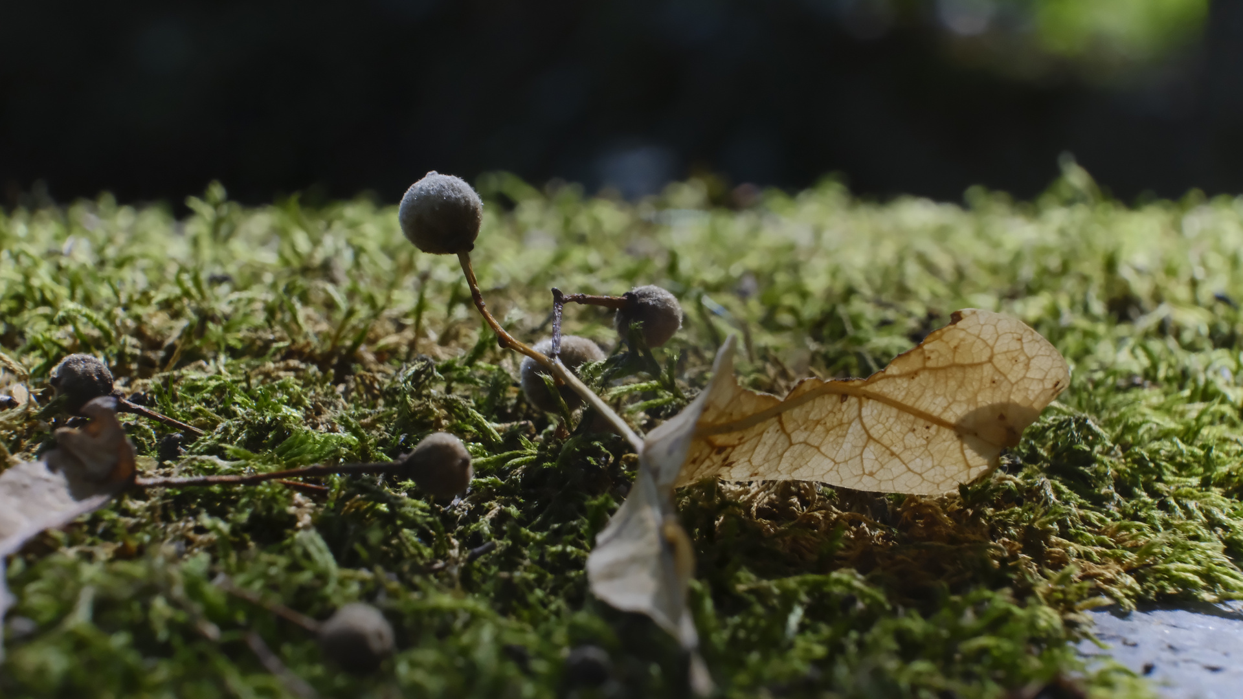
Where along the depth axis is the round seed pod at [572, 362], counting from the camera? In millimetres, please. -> The camera is 106mm from the round seed pod at [572, 362].
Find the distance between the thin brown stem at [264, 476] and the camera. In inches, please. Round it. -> About 3in from the camera.
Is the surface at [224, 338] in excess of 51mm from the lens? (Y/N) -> Y
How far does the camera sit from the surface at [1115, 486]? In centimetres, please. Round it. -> Approximately 11cm.
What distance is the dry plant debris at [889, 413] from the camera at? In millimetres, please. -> Depth: 95mm.
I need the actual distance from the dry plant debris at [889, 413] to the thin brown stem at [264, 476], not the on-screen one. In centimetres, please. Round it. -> Best guess: 5cm.
